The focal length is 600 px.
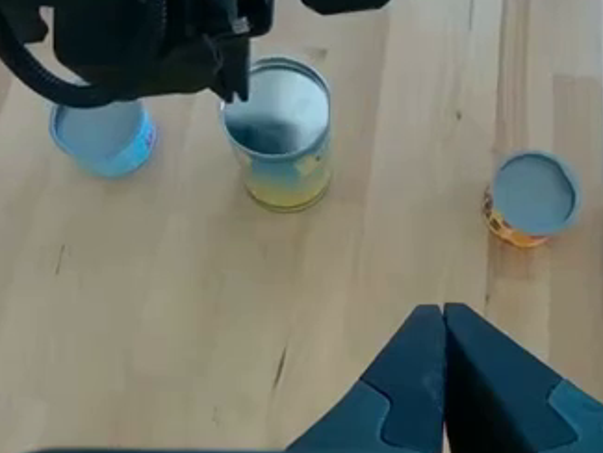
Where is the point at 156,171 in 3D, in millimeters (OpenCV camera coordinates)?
(-106, -41, 465)

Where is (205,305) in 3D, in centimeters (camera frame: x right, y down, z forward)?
(-6.6, 5.5, 43.2)

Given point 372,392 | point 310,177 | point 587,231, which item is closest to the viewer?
point 372,392

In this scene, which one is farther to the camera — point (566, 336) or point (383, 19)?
point (383, 19)

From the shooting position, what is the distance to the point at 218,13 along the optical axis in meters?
0.229

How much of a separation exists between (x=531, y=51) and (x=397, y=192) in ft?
0.570

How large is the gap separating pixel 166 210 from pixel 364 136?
159 millimetres

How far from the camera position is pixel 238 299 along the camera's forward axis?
1.417ft

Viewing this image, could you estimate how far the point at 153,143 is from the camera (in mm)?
470

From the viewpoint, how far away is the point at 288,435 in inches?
15.82

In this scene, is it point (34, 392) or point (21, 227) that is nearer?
point (34, 392)

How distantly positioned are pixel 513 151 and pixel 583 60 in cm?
11.0

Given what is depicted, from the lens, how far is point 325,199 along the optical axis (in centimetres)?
45.2

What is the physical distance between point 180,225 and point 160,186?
35 millimetres

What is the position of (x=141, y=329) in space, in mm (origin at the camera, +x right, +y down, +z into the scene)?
(-108, 71, 429)

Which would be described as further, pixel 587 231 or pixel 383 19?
pixel 383 19

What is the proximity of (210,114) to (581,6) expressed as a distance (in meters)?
0.331

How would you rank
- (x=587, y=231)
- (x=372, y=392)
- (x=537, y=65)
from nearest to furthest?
(x=372, y=392), (x=587, y=231), (x=537, y=65)

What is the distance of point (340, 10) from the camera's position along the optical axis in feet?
0.847

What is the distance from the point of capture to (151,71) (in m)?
0.240

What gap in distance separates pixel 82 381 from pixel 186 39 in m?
0.279

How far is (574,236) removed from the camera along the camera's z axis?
434 millimetres

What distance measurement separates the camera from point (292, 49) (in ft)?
1.618
